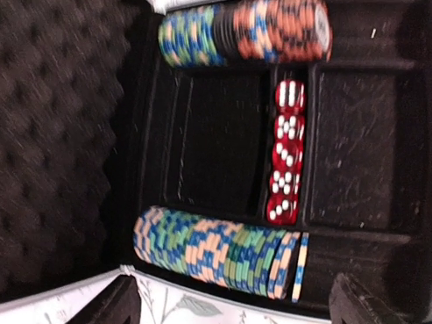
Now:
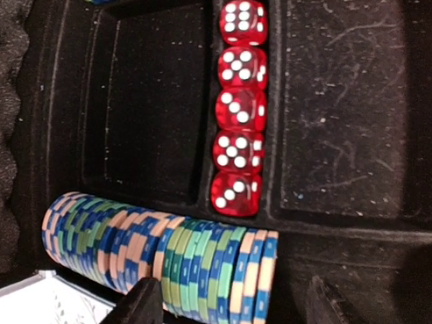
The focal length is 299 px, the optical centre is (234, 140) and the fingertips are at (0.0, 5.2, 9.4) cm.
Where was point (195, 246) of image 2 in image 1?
[251, 239]
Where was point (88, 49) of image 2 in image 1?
[171, 102]
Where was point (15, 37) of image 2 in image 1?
[113, 87]
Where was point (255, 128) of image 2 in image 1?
[297, 168]
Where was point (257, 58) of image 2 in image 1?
[299, 122]
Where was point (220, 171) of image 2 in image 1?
[273, 195]
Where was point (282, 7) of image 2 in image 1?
[316, 88]
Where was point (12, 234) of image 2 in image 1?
[101, 236]
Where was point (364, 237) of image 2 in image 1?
[364, 237]
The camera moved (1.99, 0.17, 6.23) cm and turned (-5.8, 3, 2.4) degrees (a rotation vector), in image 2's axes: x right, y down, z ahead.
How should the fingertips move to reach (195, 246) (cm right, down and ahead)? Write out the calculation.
Same point in image 1: (251, 239)
Lens distortion: too large to triangulate
Depth by eye ≈ 9.7 cm
Right of the camera ≈ -1.3 cm
Down from the camera ≈ 3.6 cm
From the fingertips = (right, down, depth) − fingertips = (-1.3, 3.6, 9.7) − (0.0, 5.2, 9.4) = (-1.3, -1.6, 0.3) cm
Would closing now pinch that exact spot? maybe
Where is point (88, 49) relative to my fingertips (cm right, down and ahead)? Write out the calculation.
Same point in image 1: (171, 102)
Lens distortion: too large to triangulate
Depth by eye ≈ 13.9 cm
Right of the camera ≈ -7.6 cm
Down from the camera ≈ -4.7 cm
From the fingertips = (right, down, depth) − fingertips = (-7.6, -4.7, 13.9) − (0.0, 5.2, 9.4) = (-7.6, -9.9, 4.5) cm
Would closing now pinch that exact spot? no
